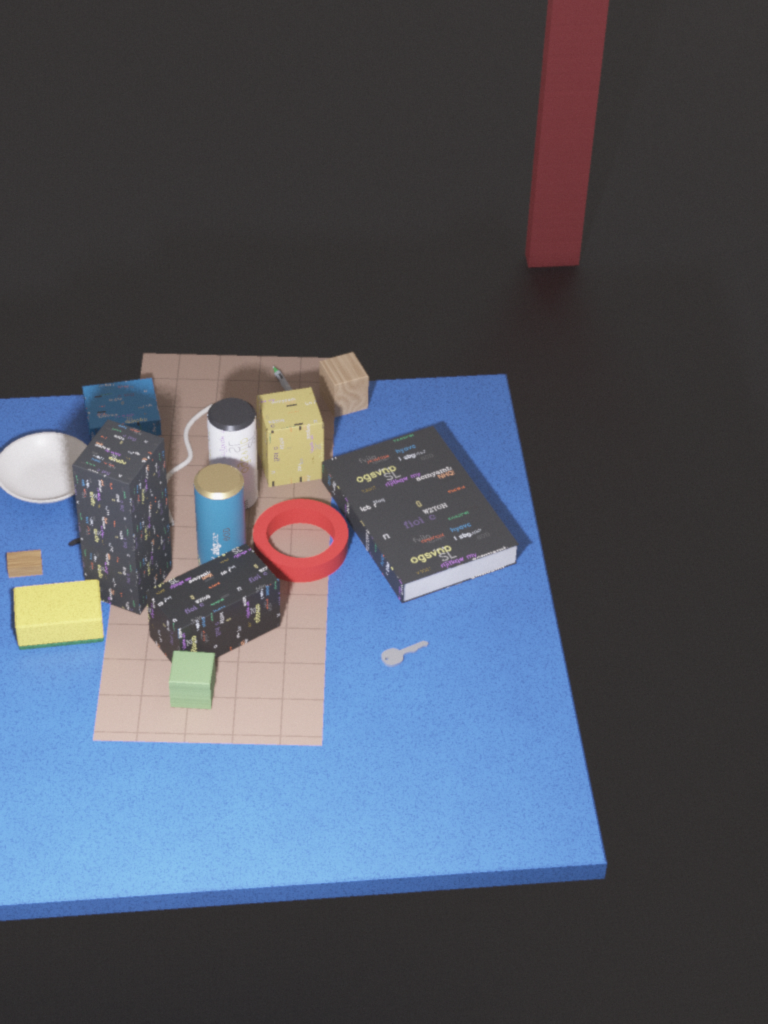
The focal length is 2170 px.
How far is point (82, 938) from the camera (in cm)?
305.1
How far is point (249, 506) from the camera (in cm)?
244.0
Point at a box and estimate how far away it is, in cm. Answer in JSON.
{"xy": [290, 436], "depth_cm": 242.2}
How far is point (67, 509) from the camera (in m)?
2.440
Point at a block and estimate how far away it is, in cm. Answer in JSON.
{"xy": [24, 563], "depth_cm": 236.1}
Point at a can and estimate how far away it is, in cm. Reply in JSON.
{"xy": [219, 511], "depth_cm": 228.8}
